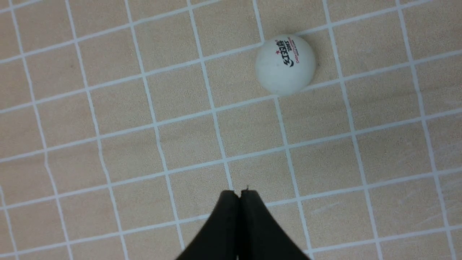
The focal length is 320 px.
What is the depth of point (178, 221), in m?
0.254
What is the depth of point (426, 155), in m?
0.228
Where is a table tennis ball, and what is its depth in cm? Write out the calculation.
Location: (286, 60)
Edges: (255, 69), (315, 60)
Apparent span = sqrt((315 - 255)^2 + (69 - 60)^2) = 61 px
Physical span ≈ 3.8 cm
Depth = focal length * physical span / apparent span = 320 * 3.8 / 61 = 19.9 cm
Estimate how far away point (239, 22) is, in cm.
24.1
